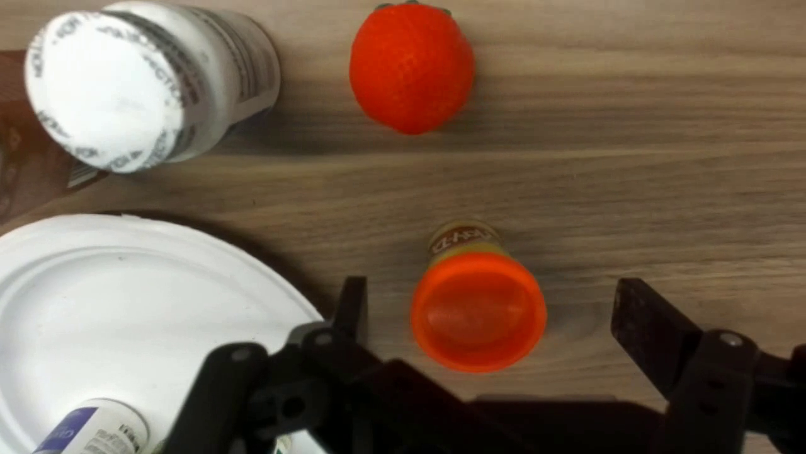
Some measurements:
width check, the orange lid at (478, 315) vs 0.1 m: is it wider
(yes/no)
no
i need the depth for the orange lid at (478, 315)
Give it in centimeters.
17.7 cm
